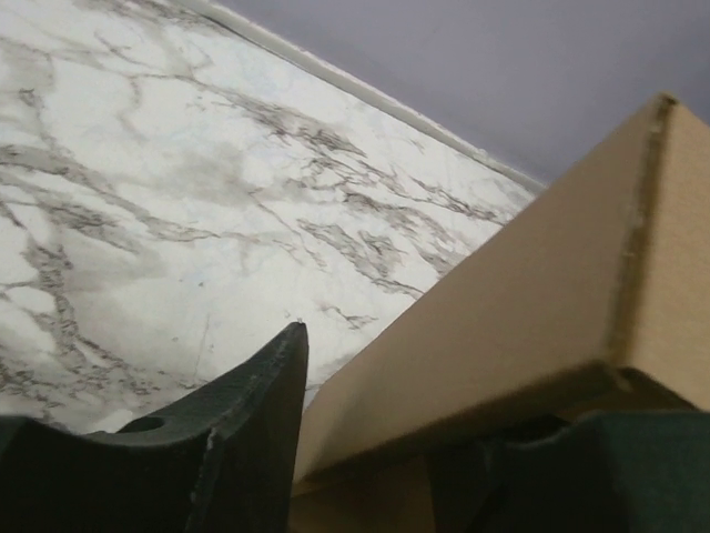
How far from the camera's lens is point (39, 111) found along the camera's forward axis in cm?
25.0

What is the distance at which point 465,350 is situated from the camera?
3.75 inches

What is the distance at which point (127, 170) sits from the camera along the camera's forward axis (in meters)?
0.253

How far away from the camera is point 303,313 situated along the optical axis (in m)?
0.252

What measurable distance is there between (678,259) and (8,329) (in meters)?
0.215

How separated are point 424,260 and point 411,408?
228 millimetres

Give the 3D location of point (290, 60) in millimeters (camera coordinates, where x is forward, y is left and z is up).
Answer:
(403, 53, 170)

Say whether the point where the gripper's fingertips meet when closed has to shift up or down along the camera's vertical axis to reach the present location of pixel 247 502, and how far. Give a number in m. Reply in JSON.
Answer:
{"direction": "down", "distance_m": 0.018}

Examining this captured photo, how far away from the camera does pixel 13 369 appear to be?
0.589 feet

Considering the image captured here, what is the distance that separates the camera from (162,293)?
223 millimetres

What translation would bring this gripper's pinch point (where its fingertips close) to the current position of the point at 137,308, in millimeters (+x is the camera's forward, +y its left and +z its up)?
(64, 96, 2)

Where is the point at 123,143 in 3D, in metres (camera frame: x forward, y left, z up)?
(0.262, 0.122, 0.065)

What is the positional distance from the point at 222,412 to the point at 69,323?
0.487ft

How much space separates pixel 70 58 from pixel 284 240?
0.158 meters

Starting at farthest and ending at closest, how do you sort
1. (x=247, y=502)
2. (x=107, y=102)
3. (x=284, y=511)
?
(x=107, y=102) → (x=284, y=511) → (x=247, y=502)

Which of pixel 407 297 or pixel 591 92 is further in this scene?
pixel 591 92

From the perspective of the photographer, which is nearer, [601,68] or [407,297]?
[407,297]

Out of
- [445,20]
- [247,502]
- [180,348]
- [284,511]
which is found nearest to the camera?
[247,502]

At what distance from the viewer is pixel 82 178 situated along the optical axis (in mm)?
239

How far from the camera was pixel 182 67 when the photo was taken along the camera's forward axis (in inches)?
12.67

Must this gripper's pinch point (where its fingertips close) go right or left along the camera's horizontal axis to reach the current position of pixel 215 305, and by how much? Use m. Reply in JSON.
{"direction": "left", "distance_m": 0.068}

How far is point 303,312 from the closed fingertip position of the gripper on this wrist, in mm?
107

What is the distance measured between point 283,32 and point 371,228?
208mm

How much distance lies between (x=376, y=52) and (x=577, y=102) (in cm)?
19.0

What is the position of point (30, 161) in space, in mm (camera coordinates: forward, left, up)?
(231, 150, 49)

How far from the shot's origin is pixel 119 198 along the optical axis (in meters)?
0.242

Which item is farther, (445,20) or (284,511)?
(445,20)
